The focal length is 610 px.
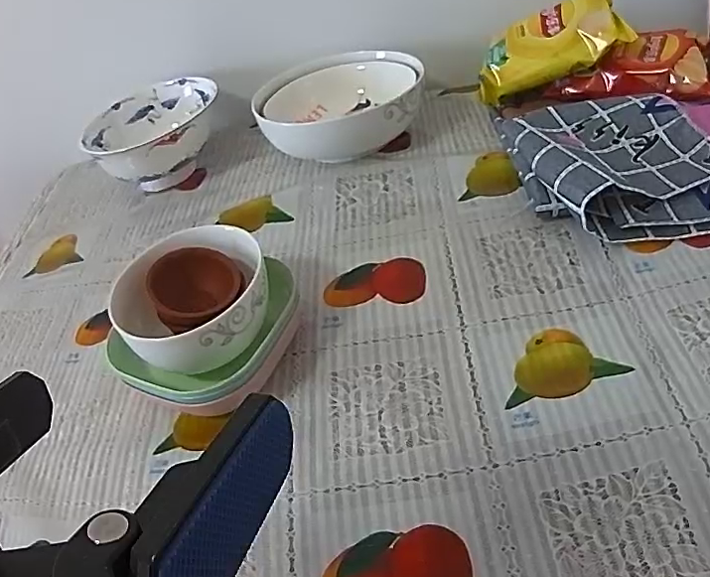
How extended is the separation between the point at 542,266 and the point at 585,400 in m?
0.134

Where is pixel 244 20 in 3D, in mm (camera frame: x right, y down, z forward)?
(-154, -327, 715)

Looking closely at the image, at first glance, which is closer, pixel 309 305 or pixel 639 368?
pixel 639 368

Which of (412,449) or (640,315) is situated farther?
(640,315)

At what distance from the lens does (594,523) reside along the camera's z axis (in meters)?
0.299

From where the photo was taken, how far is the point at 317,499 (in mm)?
357

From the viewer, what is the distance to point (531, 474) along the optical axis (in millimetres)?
332

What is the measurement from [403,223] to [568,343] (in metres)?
0.198

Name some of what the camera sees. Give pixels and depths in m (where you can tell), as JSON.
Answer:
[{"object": "folded checked cloth", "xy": [662, 164], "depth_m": 0.480}, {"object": "table", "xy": [613, 512], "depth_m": 0.300}, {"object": "blue-patterned white bowl", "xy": [151, 129]}]

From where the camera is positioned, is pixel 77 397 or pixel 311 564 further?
pixel 77 397

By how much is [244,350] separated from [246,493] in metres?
0.311

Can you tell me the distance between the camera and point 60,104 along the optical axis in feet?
2.549

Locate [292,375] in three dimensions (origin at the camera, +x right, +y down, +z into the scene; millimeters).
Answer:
(-46, 62, 438)

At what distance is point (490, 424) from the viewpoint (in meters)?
0.365

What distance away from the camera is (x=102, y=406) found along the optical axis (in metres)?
0.457

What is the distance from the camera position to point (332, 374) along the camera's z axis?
431 mm

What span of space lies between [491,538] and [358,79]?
0.563m

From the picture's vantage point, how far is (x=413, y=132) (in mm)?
669
